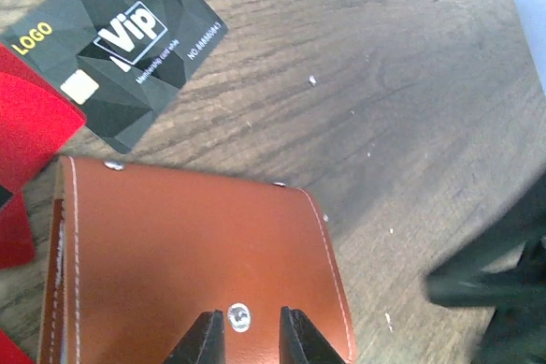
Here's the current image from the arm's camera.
With the origin at the metal press stud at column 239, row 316 and x increasing to the right in the image, is the black card at column 119, row 40's x coordinate negative or positive?
negative

To guard the black card at column 119, row 40 against a sideways collision with the red card at column 10, row 121, on which side of the black card at column 119, row 40 should a bumper go, right or left?
left

Of the two ends of the x-interval covering the metal press stud and the red card at column 10, row 121, which, left or right, is set by the metal press stud?
right

